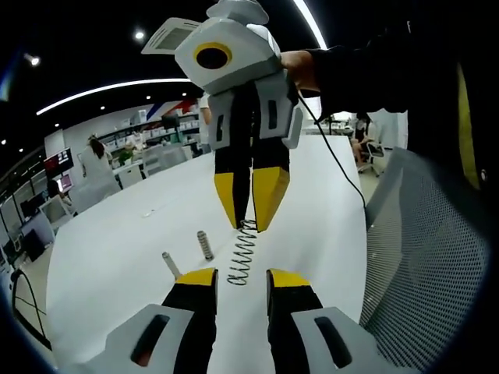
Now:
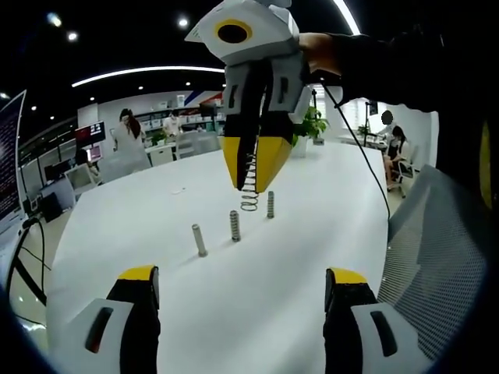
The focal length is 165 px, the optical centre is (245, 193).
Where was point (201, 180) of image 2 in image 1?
[170, 197]
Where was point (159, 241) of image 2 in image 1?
[138, 270]
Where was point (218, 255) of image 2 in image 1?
hidden
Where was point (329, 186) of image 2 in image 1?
[298, 183]
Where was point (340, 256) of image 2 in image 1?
[319, 256]
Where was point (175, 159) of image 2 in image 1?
[144, 177]
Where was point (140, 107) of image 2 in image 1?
[104, 127]
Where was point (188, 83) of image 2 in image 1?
[148, 97]
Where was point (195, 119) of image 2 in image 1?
[158, 133]
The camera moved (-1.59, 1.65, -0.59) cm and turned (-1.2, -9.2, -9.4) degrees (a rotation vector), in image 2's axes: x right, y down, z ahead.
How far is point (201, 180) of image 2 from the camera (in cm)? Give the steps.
Match in image 1: (170, 197)
Lens distortion: too large to triangulate
Estimated depth ≈ 62.8 cm
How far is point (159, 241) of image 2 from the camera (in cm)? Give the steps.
Match in image 1: (138, 270)
Lens distortion: too large to triangulate
Estimated depth ≈ 28.9 cm
